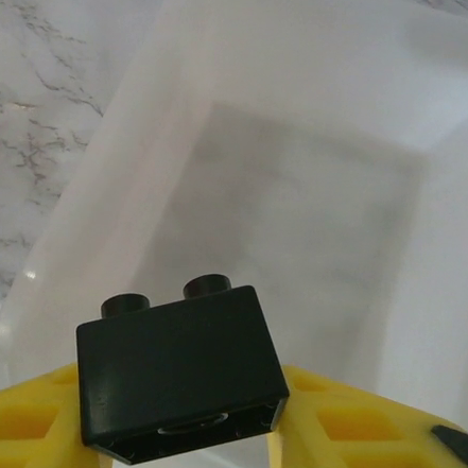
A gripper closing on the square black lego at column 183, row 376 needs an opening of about 1.2 inches.
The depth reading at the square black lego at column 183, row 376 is 2.4 inches.
